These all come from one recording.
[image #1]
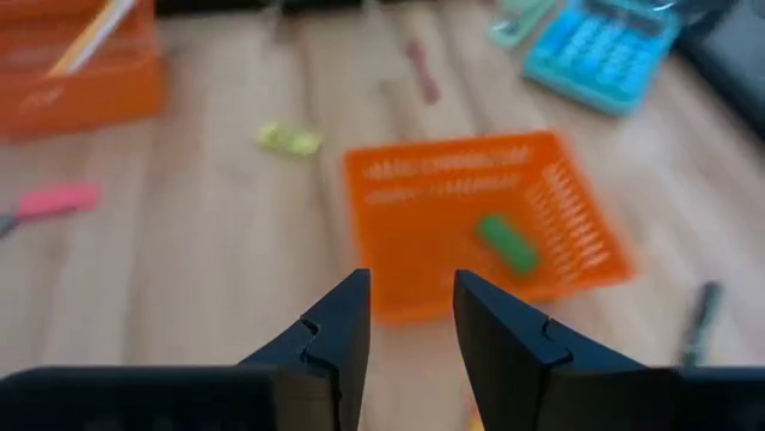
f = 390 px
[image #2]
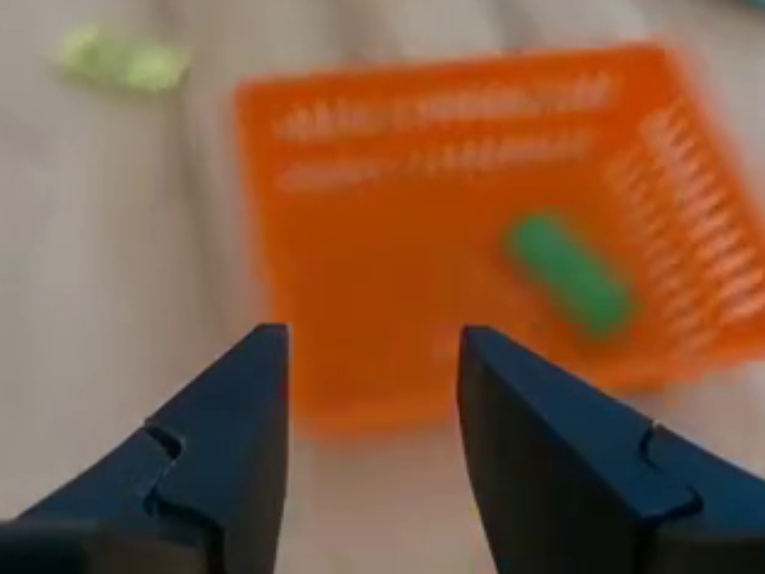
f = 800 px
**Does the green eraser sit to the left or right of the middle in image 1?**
right

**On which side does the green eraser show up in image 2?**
right

